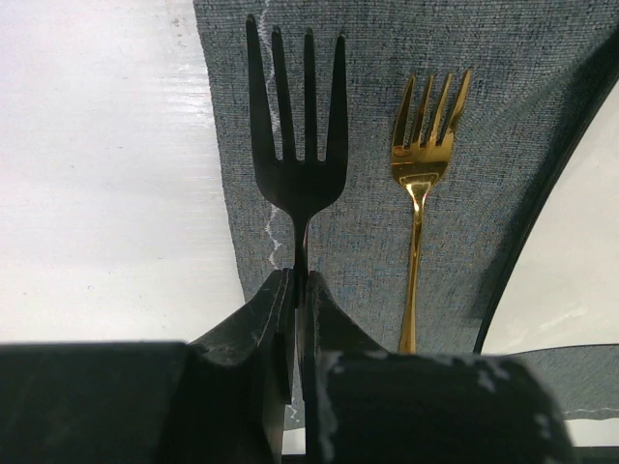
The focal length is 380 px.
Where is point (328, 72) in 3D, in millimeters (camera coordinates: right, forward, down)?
(5, 128, -56)

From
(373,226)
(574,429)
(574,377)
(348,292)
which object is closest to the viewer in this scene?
(373,226)

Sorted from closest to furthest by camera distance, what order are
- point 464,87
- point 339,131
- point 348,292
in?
point 339,131, point 464,87, point 348,292

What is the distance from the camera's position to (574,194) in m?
0.154

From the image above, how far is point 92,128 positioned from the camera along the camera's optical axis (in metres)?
0.144

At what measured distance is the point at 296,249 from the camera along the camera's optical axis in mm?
130

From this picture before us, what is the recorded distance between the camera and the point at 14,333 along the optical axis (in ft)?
0.796

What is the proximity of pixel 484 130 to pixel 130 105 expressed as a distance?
133 mm

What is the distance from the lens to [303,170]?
11.5 centimetres

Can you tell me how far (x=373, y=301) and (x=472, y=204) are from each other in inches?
3.20

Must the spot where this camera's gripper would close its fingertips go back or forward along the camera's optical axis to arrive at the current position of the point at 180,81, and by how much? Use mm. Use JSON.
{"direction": "back", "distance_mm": 18}

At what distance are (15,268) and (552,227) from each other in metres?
0.268

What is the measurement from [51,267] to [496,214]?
226mm

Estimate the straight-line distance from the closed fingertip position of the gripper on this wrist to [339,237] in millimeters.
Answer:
43

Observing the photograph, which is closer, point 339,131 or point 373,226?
point 339,131

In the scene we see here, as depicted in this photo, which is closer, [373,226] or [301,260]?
[301,260]

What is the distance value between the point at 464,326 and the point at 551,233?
0.094 metres

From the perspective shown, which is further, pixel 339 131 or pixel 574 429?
pixel 574 429

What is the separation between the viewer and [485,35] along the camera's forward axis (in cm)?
12.2

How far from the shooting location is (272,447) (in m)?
0.079

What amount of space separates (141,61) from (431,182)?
11.9 centimetres

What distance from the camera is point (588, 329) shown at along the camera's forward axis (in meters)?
0.220

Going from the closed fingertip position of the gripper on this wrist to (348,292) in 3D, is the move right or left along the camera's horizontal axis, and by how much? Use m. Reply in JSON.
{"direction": "right", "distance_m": 0.024}

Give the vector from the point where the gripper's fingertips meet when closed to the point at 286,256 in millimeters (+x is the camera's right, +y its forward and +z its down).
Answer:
(-9, 44, -6)

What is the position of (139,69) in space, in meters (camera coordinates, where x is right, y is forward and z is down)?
(-0.060, 0.129, -0.057)

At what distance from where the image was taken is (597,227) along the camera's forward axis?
168mm

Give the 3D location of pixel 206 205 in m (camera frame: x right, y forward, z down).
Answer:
(-0.048, 0.171, -0.014)
